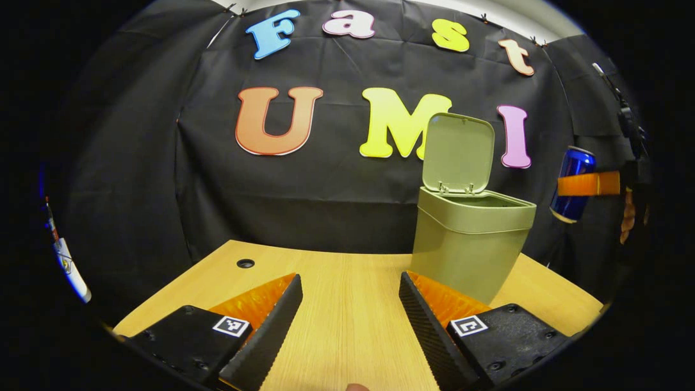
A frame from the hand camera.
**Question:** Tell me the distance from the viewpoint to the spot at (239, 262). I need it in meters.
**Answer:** It's roughly 0.500m from the lens.

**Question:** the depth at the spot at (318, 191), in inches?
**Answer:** 25.4in.

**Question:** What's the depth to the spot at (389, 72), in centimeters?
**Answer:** It's about 63.6cm away.

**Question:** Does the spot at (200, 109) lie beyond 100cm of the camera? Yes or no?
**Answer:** no

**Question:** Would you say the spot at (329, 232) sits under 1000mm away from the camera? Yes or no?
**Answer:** yes

